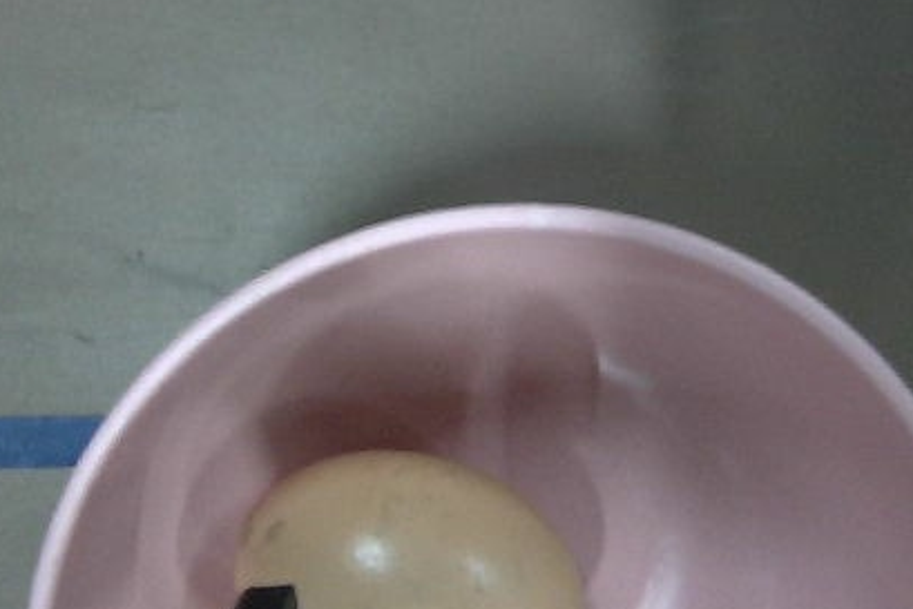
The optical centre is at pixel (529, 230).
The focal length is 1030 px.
vector from the fingertips to the brown egg, camera axes (x right, y down, z forward), in cm? (-2.7, -0.1, 0.5)
